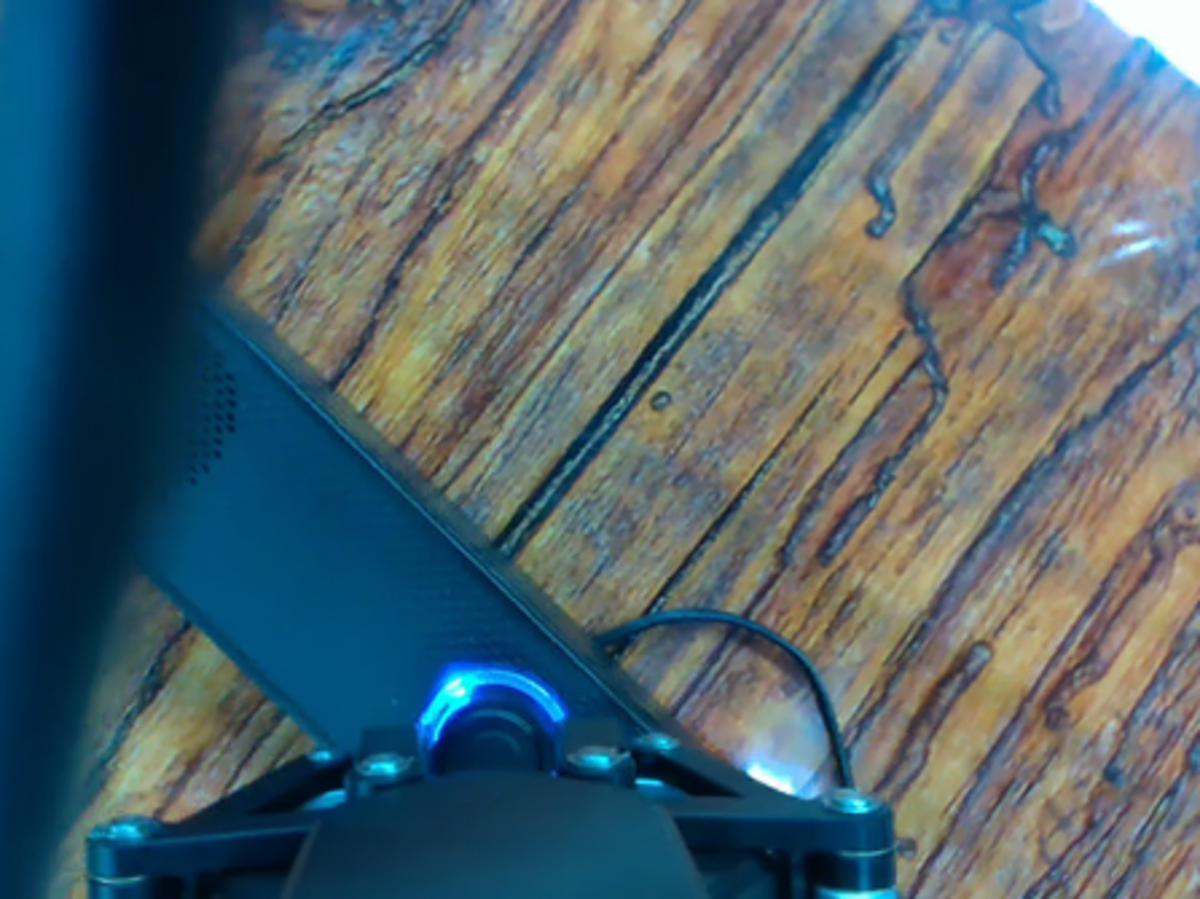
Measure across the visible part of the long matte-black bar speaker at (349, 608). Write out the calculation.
True size ≈ 6.2 cm
Edge pixels: (270, 692), (450, 504)
Apparent size = √((450 - 270)² + (692 - 504)²) = 260 px
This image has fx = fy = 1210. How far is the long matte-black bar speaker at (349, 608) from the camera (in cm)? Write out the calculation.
Distance from the camera = focal length × true size / apparent size = 1210 × 6.2 / 260 = 28.9 cm
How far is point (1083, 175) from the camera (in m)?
0.347
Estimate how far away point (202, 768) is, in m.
0.344
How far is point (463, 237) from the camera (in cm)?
34.7
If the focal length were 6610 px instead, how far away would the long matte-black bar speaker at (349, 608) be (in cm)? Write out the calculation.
Distance from the camera = focal length × true size / apparent size = 6610 × 6.2 / 260 = 157.6 cm
